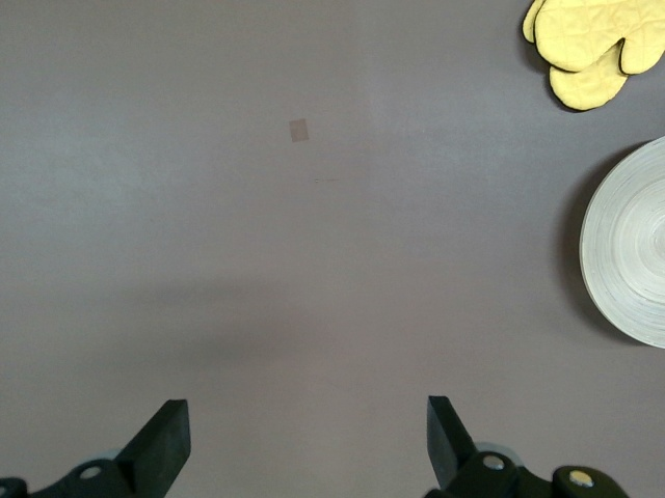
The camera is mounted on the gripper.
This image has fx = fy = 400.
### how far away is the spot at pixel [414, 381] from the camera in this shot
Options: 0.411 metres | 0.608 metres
0.608 metres

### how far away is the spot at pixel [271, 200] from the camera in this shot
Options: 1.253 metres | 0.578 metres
0.578 metres

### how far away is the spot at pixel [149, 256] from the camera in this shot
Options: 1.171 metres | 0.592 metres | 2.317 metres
0.592 metres

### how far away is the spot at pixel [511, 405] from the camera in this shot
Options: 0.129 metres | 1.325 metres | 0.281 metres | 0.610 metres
0.610 metres

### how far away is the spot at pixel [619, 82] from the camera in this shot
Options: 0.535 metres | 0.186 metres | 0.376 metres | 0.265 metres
0.535 metres

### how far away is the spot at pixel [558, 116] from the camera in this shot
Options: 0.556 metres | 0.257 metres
0.556 metres

